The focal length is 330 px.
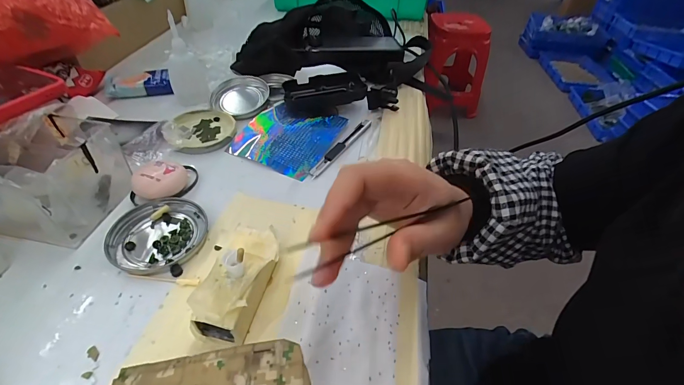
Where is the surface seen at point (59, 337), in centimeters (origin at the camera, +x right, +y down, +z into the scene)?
(-19.6, 10.1, 22.8)

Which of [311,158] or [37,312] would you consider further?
[311,158]

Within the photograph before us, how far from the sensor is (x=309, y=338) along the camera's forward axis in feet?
0.774

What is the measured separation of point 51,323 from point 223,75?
371mm

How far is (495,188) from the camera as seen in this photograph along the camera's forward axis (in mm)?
248

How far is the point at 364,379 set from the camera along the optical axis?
0.220 metres

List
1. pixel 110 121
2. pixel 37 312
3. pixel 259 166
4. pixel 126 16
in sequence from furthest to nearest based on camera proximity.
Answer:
1. pixel 126 16
2. pixel 110 121
3. pixel 259 166
4. pixel 37 312

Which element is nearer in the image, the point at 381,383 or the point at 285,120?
the point at 381,383

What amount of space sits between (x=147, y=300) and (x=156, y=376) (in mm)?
118

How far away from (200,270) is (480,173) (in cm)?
24.0

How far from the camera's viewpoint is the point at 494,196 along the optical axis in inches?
9.84

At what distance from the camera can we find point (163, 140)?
1.239 feet

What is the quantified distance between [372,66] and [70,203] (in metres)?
0.416

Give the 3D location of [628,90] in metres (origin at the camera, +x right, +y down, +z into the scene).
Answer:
(1.770, -0.632, 2.035)

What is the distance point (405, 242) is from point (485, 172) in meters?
0.120

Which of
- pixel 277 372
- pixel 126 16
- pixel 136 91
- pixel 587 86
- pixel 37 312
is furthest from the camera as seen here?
pixel 587 86

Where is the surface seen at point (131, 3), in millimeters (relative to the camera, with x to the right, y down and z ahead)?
(-347, -310, 542)

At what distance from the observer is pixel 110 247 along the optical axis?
0.927 feet

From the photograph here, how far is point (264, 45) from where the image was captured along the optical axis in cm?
48.8

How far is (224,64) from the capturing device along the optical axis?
1.687 feet

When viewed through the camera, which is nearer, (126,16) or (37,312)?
(37,312)

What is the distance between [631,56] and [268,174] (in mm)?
2803

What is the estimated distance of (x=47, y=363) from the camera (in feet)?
0.710
